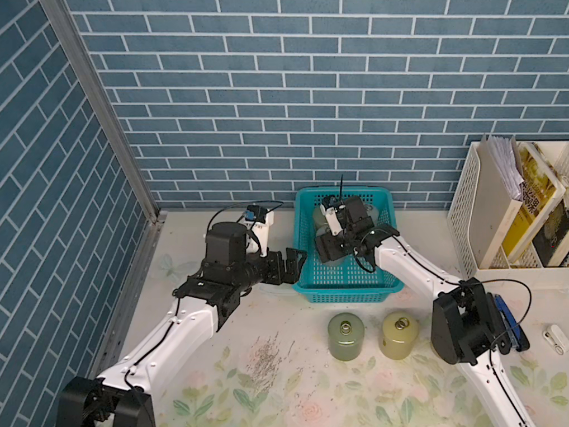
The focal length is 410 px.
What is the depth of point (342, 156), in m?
1.121
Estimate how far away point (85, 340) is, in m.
0.947
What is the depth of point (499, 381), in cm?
68.0
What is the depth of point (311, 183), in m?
1.200
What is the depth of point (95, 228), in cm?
97.8
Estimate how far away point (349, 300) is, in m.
1.011
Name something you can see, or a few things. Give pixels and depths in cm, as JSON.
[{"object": "olive green tea canister", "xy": [397, 340], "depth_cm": 88.7}, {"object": "yellow green tea canister", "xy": [345, 329], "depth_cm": 88.4}, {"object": "white perforated file holder", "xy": [521, 213], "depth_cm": 101.6}, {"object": "beige pressure file folder", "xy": [493, 205], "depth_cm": 83.4}, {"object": "black book", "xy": [557, 235], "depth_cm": 100.3}, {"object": "yellow book", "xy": [542, 188], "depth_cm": 94.5}]
